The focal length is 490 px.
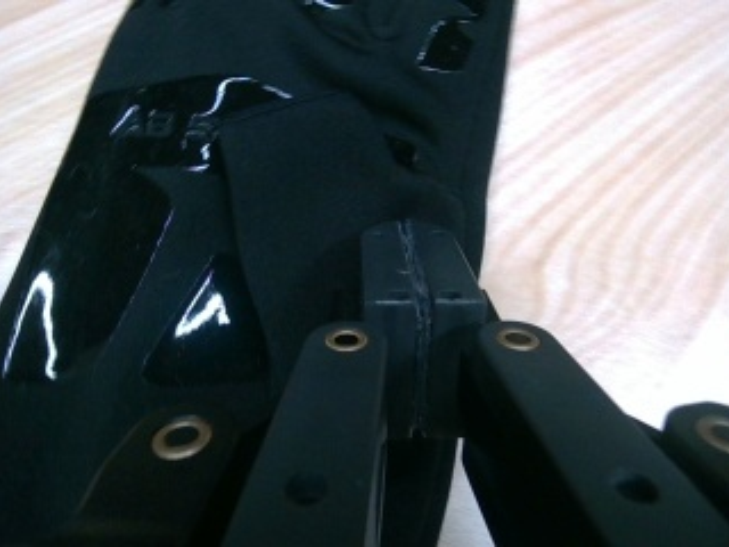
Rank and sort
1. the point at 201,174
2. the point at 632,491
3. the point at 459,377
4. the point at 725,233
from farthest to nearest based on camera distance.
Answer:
1. the point at 725,233
2. the point at 201,174
3. the point at 459,377
4. the point at 632,491

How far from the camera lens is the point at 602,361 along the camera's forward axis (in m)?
0.112

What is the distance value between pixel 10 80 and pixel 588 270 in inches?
5.87

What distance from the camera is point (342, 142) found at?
0.107 m

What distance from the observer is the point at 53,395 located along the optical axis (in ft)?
0.293

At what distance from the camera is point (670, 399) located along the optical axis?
0.111m

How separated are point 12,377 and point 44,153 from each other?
0.055 metres

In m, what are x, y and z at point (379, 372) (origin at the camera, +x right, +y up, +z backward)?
(0.002, -0.013, -0.067)

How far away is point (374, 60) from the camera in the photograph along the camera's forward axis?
0.117 m

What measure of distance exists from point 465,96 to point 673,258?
65mm

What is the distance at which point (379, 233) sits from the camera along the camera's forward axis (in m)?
0.102

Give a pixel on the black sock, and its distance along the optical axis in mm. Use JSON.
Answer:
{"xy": [115, 283], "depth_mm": 95}

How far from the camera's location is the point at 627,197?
12.5cm

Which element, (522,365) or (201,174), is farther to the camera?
(201,174)

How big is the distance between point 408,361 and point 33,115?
0.109 meters

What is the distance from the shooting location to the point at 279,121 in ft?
0.352

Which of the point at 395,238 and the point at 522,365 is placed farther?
the point at 395,238

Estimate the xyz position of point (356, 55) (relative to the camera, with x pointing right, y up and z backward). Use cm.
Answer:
(-0.2, 5.1, -11.6)
